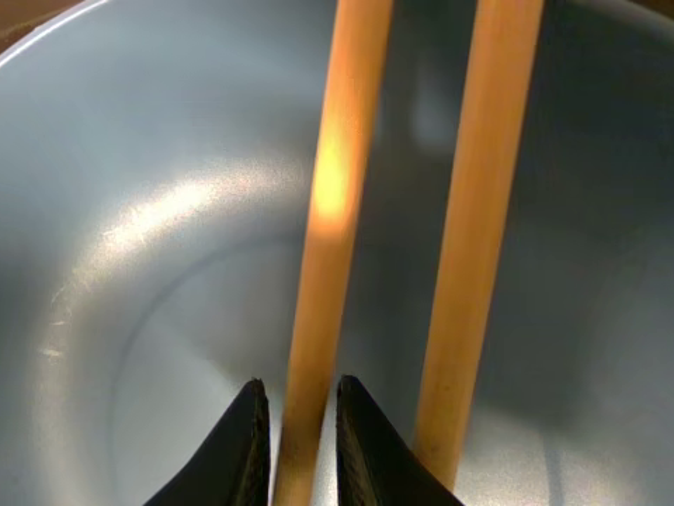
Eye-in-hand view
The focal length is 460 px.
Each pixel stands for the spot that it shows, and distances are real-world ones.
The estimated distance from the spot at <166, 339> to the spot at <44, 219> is 4.4 cm.
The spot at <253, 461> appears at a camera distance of 7.4 cm.
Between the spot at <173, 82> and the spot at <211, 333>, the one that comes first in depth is the spot at <173, 82>.
